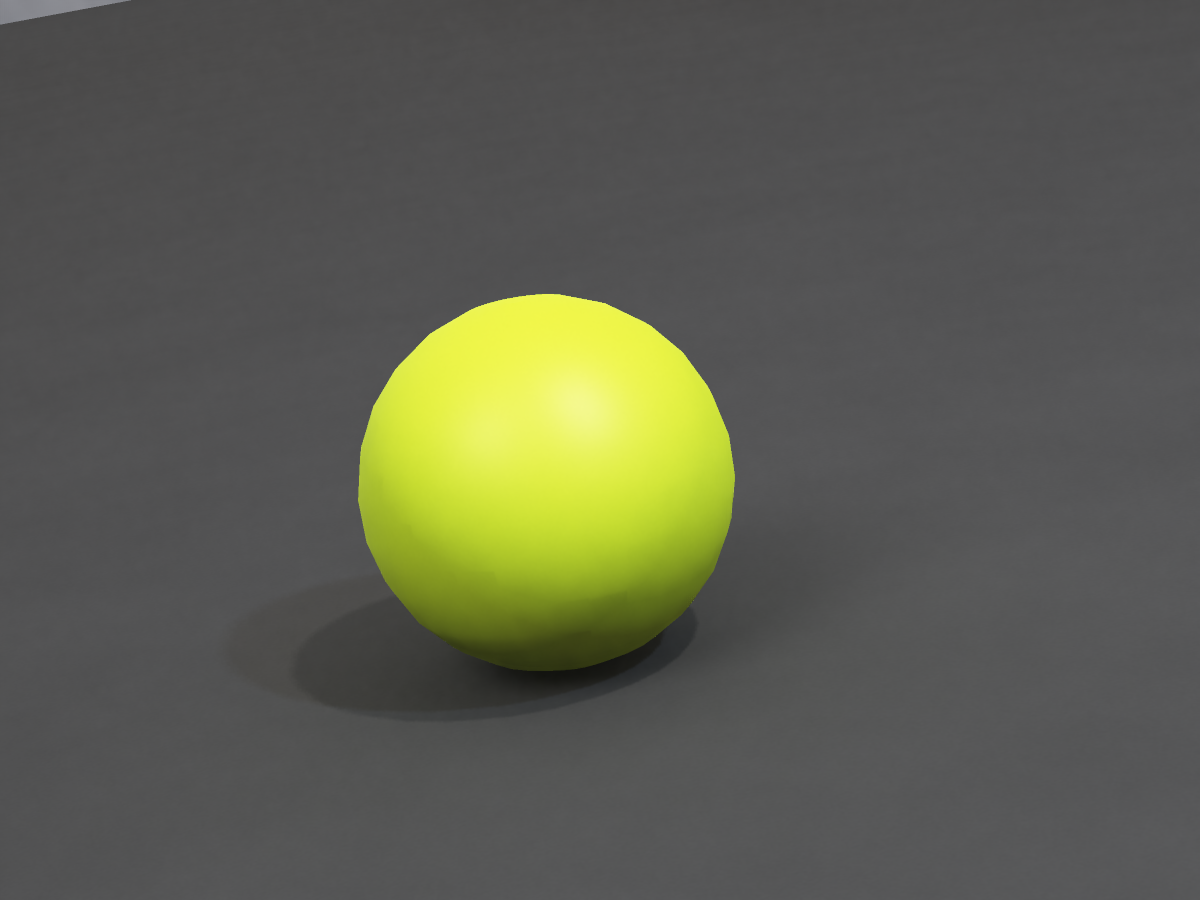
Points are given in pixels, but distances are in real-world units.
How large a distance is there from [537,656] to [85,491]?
0.231 m

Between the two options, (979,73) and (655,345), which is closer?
(655,345)

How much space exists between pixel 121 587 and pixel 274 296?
31.9 centimetres

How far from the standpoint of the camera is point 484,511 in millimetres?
359

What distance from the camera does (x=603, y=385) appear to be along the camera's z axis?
1.194 ft

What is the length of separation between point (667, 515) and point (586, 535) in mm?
15

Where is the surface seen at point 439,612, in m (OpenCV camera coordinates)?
(-0.027, 0.028, 0.373)

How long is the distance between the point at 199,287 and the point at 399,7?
55.54 inches

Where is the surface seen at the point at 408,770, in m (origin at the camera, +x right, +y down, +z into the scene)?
(-0.032, 0.053, 0.363)

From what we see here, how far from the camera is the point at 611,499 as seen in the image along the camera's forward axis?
0.360 metres

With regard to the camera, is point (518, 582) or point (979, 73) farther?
point (979, 73)

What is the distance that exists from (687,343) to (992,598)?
237 millimetres

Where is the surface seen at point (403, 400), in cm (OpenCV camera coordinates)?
(-3.3, -0.8, 37.3)

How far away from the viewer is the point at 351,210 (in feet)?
3.145

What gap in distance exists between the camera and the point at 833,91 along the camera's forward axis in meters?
1.078

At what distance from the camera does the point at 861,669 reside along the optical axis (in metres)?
0.373

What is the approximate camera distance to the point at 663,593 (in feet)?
1.220

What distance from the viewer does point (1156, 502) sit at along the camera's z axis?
0.430m

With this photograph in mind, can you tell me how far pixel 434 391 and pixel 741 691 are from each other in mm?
72

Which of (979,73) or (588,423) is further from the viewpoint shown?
(979,73)

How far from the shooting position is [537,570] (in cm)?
36.0
